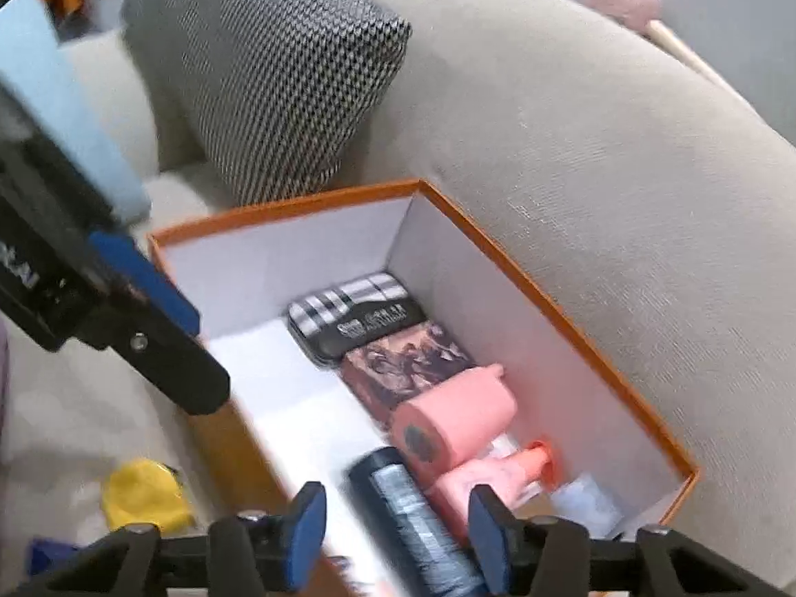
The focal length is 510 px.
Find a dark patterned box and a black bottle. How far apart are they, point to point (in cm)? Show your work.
Dark patterned box: pixel (409, 357), depth ≈ 37.4 cm
Black bottle: pixel (415, 529), depth ≈ 28.7 cm
Offset in the image plane ≈ 10.2 cm
Depth offset = 37.4 - 28.7 = 8.7 cm
Total distance = sqrt(offset in the image plane^2 + depth offset^2) = sqrt(10.2^2 + 8.7^2) = 13.4 cm
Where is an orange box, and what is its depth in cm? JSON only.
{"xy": [553, 316], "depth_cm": 31.3}
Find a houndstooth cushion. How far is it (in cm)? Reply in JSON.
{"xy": [271, 61], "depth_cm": 33.5}
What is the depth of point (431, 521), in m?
0.293
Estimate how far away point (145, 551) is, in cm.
7.5
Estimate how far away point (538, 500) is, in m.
0.310
